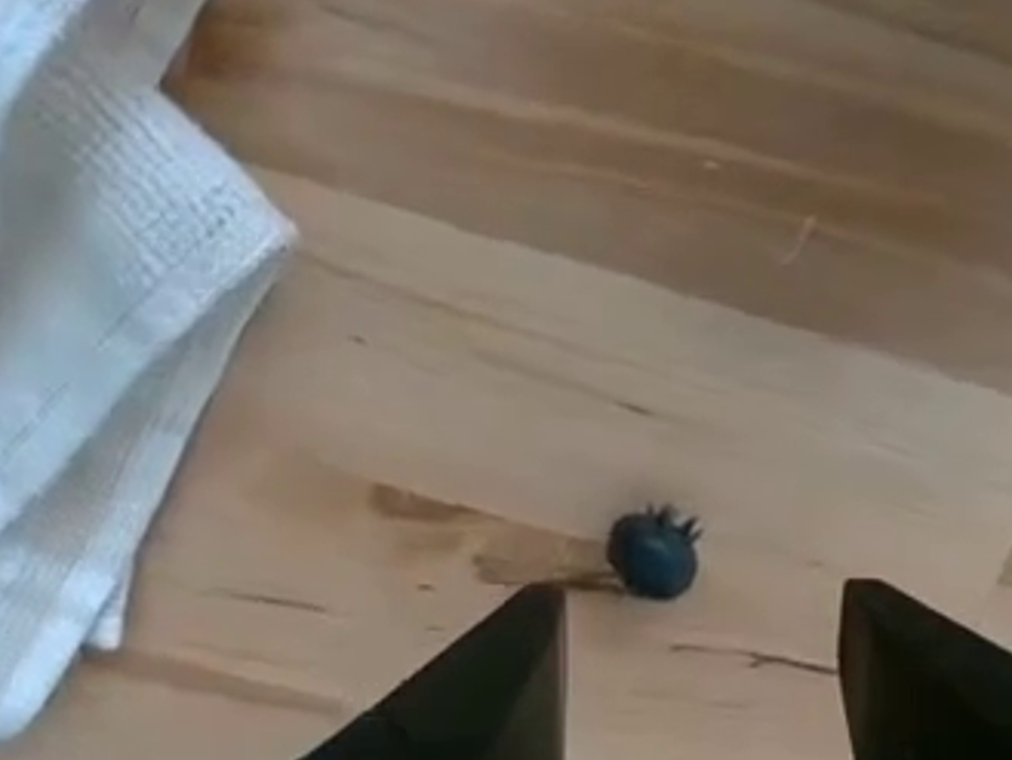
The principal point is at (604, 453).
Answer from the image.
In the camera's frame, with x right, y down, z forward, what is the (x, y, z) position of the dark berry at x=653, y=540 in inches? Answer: (0.2, 0.5, 6.2)
